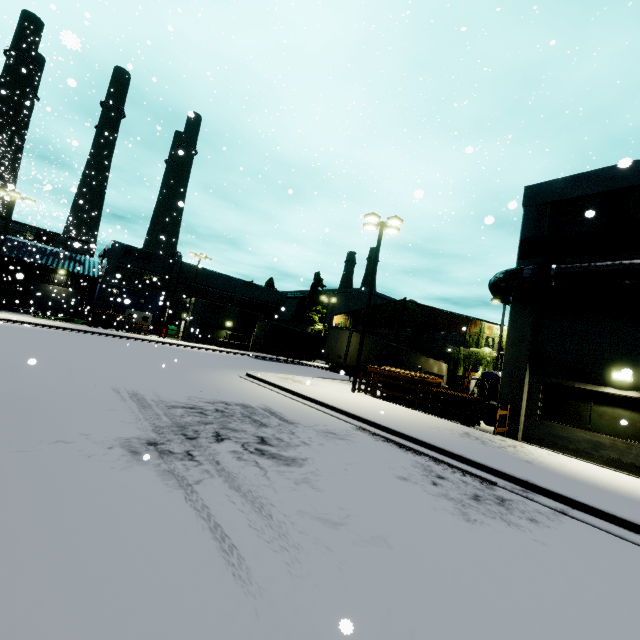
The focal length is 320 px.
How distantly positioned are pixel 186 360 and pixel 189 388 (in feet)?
31.1

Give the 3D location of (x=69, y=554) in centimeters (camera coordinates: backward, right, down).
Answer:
(-298, -234, 219)

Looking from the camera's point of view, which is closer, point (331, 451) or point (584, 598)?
point (584, 598)

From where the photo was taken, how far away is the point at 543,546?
4820 mm

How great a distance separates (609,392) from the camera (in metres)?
11.2

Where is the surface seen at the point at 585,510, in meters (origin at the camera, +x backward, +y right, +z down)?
(-6.35, 5.27, 3.78)

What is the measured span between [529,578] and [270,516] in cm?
331

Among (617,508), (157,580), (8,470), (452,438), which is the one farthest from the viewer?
(452,438)

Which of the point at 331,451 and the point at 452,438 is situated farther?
the point at 452,438

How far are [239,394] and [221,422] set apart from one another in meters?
4.28

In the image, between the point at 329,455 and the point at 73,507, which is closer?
the point at 73,507

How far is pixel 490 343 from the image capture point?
102 ft

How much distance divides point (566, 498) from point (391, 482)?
3.73m

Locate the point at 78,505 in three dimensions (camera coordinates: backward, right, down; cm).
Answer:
(-372, -281, 216)

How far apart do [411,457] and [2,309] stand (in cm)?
4576

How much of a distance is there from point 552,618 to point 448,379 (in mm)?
32838

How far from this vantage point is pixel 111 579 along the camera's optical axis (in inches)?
110

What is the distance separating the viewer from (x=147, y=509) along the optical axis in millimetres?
3902

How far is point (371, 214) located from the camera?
57.7ft

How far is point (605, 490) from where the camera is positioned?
757cm

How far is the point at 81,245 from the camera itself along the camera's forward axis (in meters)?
41.3

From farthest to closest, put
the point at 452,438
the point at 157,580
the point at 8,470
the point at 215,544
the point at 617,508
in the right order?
the point at 452,438
the point at 617,508
the point at 8,470
the point at 215,544
the point at 157,580

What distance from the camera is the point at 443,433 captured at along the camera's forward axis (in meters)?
10.8
